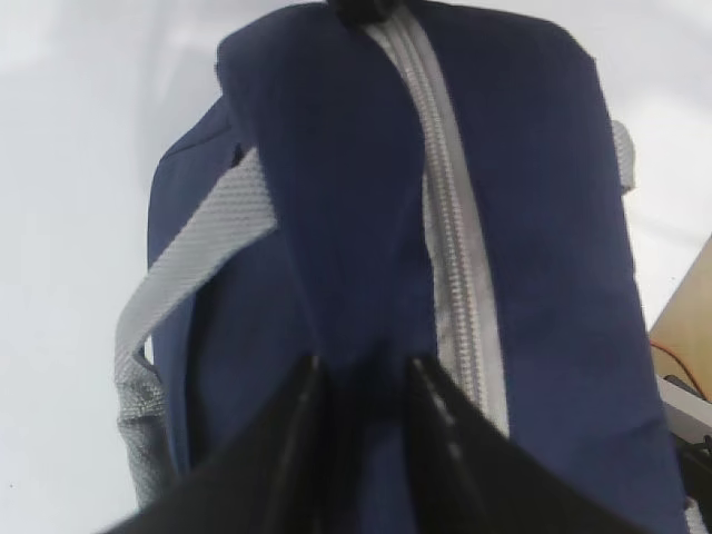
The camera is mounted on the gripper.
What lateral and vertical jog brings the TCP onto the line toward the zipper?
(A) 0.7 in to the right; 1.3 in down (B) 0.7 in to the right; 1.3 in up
B
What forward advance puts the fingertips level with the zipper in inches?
0.6 in
